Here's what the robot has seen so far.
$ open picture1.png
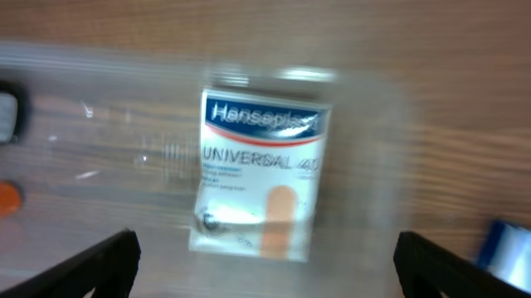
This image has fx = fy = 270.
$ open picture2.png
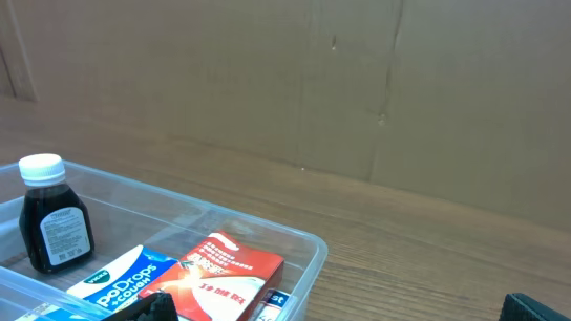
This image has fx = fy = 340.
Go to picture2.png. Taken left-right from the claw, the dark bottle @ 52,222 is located 0.261 m left.
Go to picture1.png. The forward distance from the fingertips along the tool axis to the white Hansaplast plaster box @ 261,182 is 0.075 m.
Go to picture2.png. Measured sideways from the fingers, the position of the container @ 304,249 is 0.025 m left.
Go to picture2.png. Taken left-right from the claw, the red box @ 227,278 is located 0.081 m left.
